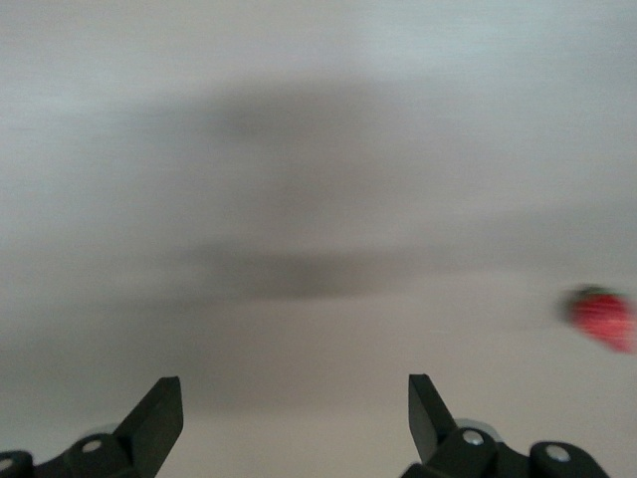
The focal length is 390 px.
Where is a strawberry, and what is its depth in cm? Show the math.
Location: (601, 319)
Edges: (591, 338), (617, 293)
Apparent span = √((617 − 591)² + (338 − 293)²) = 52 px
True span ≈ 3.4 cm
Depth = focal length × true span / apparent span = 390 × 3.4 / 52 = 25.5 cm
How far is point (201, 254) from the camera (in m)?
0.276
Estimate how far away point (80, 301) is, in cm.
30.8
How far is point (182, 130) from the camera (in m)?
0.240
